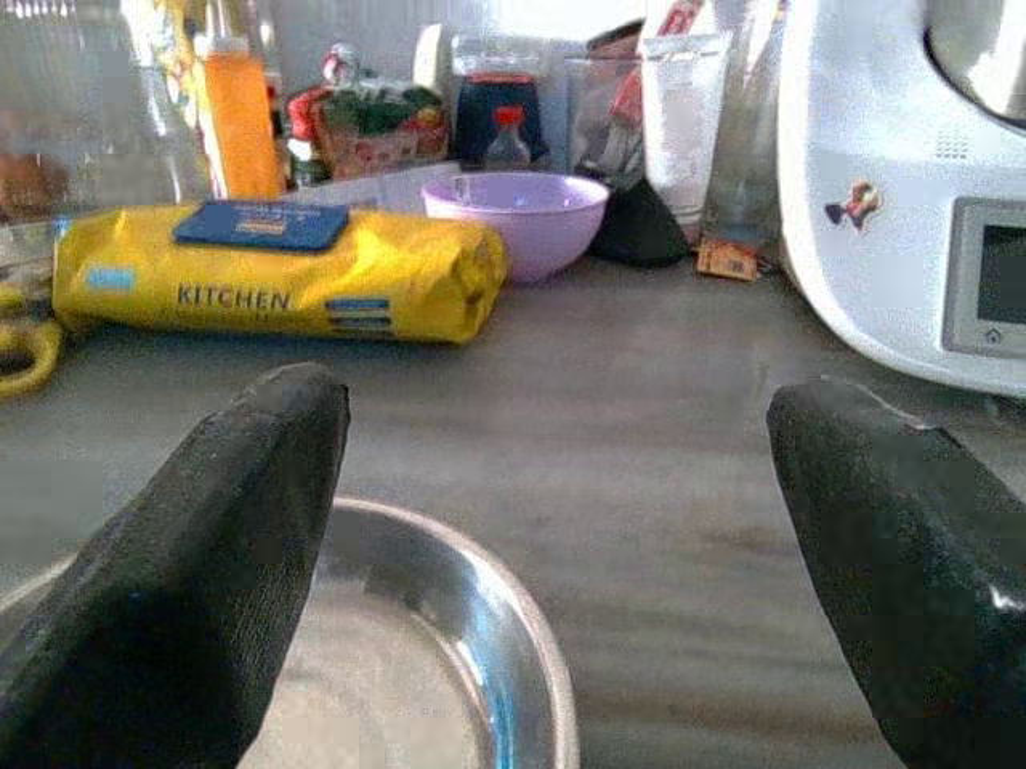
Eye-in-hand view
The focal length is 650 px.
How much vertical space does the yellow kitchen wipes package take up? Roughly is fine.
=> 0.06 metres
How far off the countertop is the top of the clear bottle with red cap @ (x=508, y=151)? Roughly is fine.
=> 0.10 metres
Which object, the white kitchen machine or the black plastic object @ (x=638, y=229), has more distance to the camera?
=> The black plastic object
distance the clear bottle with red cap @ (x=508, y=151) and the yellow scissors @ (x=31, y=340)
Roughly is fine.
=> 0.38 metres
